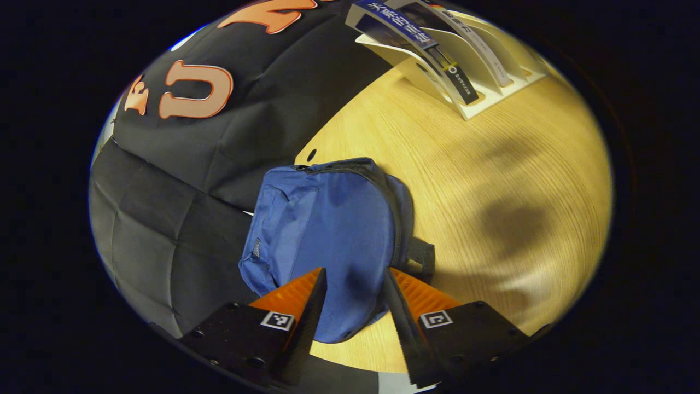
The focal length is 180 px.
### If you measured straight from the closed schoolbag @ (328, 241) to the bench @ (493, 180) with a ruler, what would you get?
About 23 cm.

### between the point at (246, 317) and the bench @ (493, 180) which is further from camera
I'd go with the bench @ (493, 180).

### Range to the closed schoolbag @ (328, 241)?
I'd estimate 21 cm.

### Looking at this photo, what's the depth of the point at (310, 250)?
It's roughly 23 cm from the lens.

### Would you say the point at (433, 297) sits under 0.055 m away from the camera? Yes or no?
No.

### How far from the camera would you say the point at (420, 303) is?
About 8 cm from the camera.

